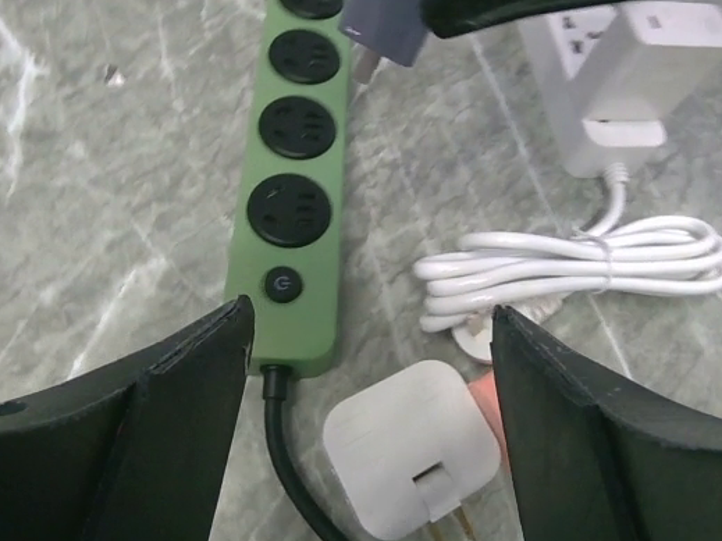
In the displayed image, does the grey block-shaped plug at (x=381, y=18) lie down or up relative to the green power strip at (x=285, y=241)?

Up.

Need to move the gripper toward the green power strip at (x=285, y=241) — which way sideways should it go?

Left.

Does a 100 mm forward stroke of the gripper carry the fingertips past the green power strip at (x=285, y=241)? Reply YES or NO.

YES.

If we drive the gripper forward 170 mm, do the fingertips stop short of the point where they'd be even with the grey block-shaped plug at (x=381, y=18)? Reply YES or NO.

NO.

